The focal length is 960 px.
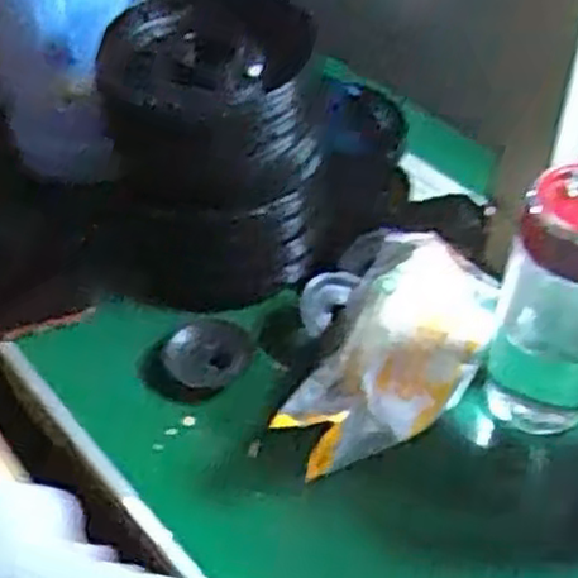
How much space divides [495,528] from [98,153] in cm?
39.6

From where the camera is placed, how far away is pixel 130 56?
2.085 ft

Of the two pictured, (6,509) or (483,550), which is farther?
(483,550)

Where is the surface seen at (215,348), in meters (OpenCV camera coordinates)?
(-0.050, 0.040, 0.647)

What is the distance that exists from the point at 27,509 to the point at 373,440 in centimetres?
33.8

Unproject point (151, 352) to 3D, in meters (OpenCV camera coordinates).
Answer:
(-0.094, 0.043, 0.651)

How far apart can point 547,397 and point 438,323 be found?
0.082m

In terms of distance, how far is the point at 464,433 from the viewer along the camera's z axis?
622 millimetres

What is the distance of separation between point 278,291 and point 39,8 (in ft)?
0.873

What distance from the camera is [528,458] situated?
0.608 m

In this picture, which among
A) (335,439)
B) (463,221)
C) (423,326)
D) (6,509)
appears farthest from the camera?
(463,221)

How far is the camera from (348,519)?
0.592 meters

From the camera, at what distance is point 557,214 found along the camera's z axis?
537mm

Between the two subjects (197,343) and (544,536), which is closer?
(544,536)

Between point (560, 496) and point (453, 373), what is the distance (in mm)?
99

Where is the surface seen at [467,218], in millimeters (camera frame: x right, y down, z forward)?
(140, -56, 766)

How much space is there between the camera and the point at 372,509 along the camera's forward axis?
0.596m

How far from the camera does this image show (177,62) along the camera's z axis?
24.85 inches

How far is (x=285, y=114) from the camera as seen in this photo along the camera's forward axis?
0.601 meters

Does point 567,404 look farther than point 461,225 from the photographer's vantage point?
No

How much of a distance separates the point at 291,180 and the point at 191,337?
12.7cm

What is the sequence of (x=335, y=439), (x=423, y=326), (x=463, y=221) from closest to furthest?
1. (x=335, y=439)
2. (x=423, y=326)
3. (x=463, y=221)

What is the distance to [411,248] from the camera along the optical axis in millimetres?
661
